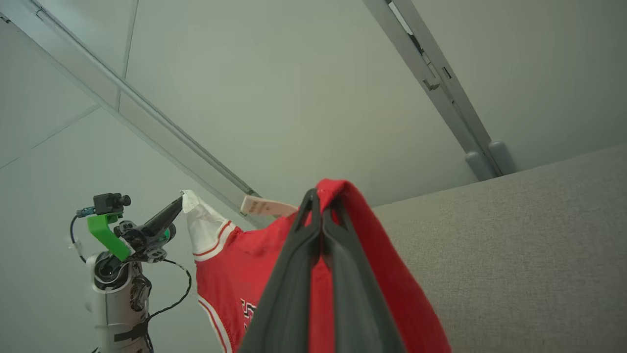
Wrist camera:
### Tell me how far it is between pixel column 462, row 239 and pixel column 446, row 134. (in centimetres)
Approx. 33.0 cm.

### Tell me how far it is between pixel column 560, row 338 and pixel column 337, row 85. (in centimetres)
Approx. 59.7 cm.

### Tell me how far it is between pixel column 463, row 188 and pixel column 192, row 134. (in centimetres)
Approx. 101.8 cm.

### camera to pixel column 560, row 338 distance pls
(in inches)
Approx. 8.5 in.

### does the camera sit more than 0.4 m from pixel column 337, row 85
Yes.

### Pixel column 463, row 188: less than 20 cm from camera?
No.

